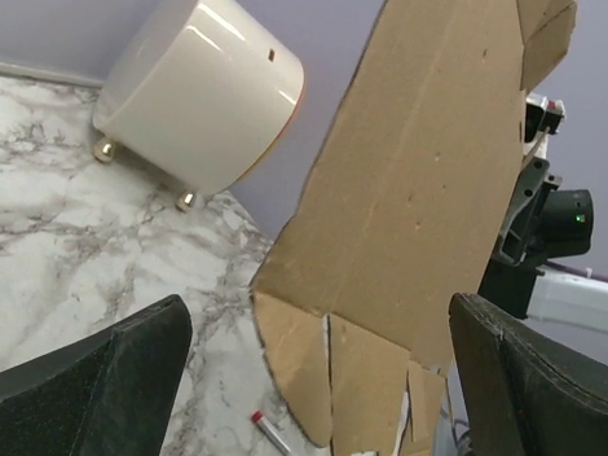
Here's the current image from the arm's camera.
Q: fingertips to the plain brown paper box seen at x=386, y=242 under 28mm?
A: no
